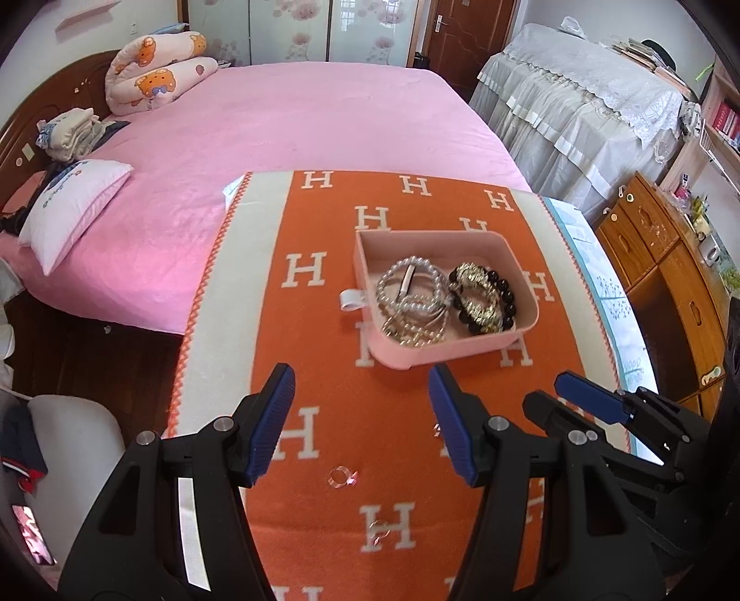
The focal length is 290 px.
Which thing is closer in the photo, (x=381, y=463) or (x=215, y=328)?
(x=381, y=463)

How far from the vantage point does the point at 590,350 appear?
10.93 inches

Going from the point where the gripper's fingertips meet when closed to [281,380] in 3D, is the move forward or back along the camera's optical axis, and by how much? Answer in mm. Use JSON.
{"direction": "back", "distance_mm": 26}

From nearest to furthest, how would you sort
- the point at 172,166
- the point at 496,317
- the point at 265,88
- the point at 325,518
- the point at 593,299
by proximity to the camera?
the point at 325,518, the point at 496,317, the point at 593,299, the point at 172,166, the point at 265,88

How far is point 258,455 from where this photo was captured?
0.07 m

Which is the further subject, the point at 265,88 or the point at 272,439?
the point at 265,88

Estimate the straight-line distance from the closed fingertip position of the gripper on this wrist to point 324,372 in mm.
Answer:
125

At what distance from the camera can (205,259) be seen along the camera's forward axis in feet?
1.55

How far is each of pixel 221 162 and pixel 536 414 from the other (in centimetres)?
80.0

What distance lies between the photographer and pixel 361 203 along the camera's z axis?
0.38 metres

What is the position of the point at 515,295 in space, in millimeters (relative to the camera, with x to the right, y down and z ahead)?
(170, 5, 286)

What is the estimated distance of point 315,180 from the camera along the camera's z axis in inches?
15.60

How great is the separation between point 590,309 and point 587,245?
0.16 m

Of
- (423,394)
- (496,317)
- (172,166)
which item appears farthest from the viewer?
(172,166)

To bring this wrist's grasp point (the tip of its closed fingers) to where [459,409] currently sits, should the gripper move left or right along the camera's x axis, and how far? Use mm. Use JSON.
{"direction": "right", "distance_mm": 32}

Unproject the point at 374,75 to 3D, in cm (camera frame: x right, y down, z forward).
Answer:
(5.9, -116.5, 121.4)

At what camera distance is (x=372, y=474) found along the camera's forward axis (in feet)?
0.65

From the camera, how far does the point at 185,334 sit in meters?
0.25

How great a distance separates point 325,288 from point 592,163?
125.9 centimetres

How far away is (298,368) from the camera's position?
0.24 m

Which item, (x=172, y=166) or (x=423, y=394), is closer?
(x=423, y=394)

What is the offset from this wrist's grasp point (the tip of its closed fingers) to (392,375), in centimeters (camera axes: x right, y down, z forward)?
(2.7, 4.1, 11.9)

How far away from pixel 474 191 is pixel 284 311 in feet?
1.16

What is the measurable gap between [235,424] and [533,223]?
18.85 inches

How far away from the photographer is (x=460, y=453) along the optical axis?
0.236 ft

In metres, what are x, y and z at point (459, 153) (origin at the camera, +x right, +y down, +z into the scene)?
(0.283, -0.407, 0.742)

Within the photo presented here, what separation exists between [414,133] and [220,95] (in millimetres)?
944
